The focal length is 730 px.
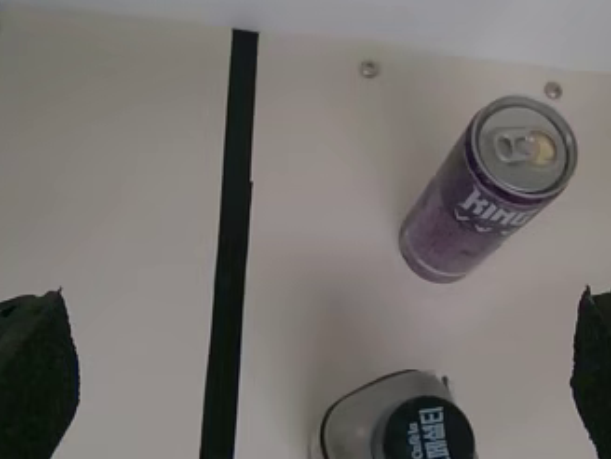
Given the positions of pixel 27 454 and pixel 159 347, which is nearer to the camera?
pixel 27 454

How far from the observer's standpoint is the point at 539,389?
1.512 feet

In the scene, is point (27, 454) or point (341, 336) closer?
point (27, 454)

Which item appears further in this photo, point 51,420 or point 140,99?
point 140,99

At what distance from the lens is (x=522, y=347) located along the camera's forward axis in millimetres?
469

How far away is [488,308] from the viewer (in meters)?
0.48

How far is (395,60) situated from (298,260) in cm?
16.8

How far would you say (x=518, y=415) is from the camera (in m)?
0.45

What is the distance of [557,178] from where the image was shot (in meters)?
0.35

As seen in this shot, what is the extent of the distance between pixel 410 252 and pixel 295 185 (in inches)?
3.53

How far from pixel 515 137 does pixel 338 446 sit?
167mm

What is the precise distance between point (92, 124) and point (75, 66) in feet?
0.14

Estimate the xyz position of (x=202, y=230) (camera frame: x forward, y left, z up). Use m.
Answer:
(0.475, 0.065, -0.001)

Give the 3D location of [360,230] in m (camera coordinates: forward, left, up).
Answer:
(0.485, -0.037, -0.001)

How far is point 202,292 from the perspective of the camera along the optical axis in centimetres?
46.1

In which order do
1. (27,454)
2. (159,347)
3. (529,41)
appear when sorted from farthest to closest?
1. (529,41)
2. (159,347)
3. (27,454)

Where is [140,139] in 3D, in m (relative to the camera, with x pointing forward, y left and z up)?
(0.491, 0.106, 0.058)

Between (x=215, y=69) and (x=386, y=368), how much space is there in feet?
0.76

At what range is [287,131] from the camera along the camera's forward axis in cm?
50.4

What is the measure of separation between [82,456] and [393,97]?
308 mm

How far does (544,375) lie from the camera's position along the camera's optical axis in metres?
0.46

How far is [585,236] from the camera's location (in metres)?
0.50

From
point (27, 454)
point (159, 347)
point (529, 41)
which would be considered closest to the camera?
point (27, 454)
